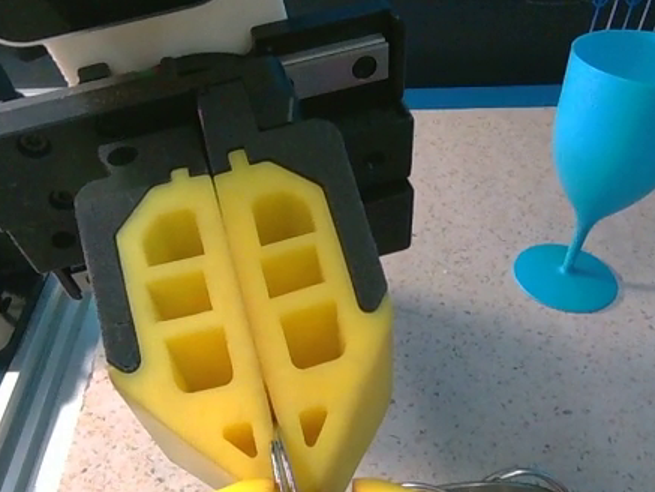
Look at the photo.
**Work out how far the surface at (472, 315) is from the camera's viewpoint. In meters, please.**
approx. 0.412 m

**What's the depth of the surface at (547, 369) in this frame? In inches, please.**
approx. 14.8 in

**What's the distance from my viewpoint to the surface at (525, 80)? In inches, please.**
approx. 28.6 in

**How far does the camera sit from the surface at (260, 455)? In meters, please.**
approx. 0.093 m

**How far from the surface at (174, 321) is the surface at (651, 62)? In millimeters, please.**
approx. 371 mm

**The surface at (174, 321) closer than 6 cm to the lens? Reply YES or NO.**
NO

